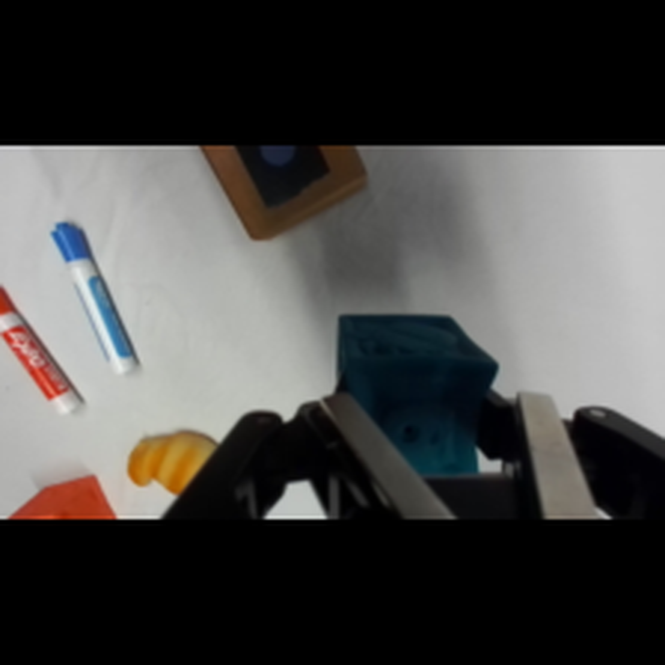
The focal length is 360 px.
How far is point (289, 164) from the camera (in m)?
0.234
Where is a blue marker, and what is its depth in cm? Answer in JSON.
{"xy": [69, 238], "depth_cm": 27.3}
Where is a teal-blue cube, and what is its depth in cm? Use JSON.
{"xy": [423, 381], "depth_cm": 12.9}
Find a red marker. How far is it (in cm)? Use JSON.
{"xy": [19, 336], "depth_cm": 29.4}
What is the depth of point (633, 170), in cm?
25.8
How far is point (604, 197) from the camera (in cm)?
26.3
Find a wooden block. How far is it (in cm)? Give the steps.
Location: (259, 212)
Edges: (227, 192), (354, 192)
Size in the image = 354 - 227 = 127 px
Real size ≈ 8.5 cm
Depth = focal length · real size / size in the image = 360 · 8.5 / 127 = 24.1 cm
